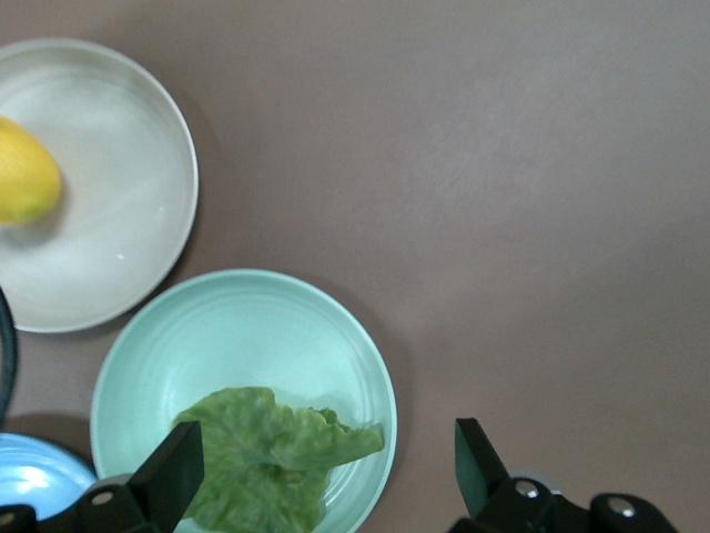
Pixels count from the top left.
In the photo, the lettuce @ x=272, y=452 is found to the left of the gripper.
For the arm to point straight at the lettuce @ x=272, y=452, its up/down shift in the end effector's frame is 6.7 centimetres down.
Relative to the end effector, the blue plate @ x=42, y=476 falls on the left.
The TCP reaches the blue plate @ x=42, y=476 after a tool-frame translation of 19.0 centimetres to the left, 8.6 centimetres down and 10.2 centimetres forward.
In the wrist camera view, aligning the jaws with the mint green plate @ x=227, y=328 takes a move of 7.4 centimetres to the left and 0.6 centimetres up.
